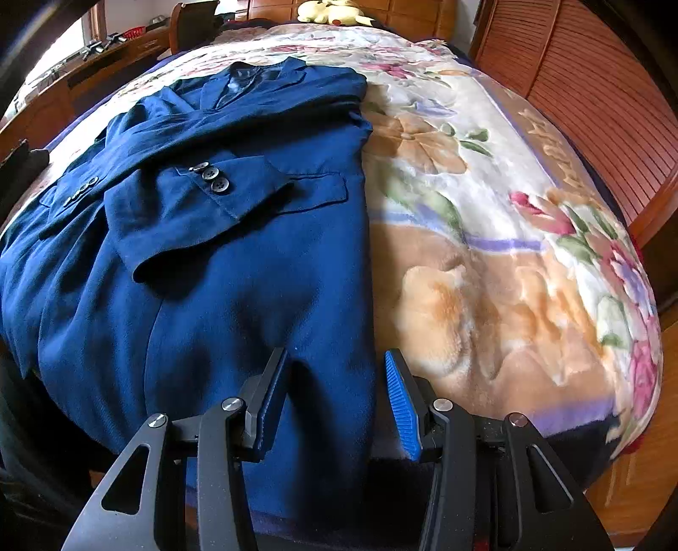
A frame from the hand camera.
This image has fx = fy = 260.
- Which is further off, the point at [191, 208] or the point at [516, 250]?
- The point at [516, 250]
- The point at [451, 254] and the point at [304, 352]: which is further from the camera?
- The point at [451, 254]
- Relative to the camera, is the point at [332, 89] farther off than the point at [368, 454]?
- Yes
- Work out how far the point at [451, 254] is from the point at [191, 208]. Report lengths in cm.
- 17.4cm
- Can you tell how far the point at [389, 220] is from the camera (cm)?
- 17.3cm
- How far from the point at [304, 352] is the point at [332, 89] (cm)?
- 31.2cm
